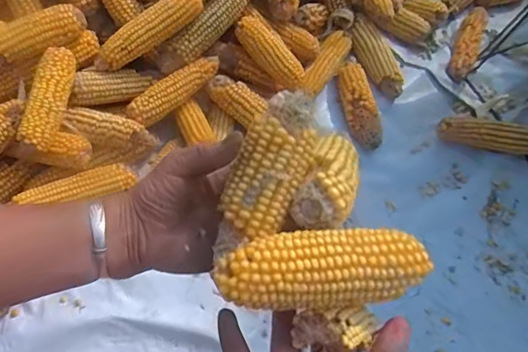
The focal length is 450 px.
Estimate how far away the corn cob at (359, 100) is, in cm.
74.2
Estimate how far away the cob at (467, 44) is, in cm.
84.5
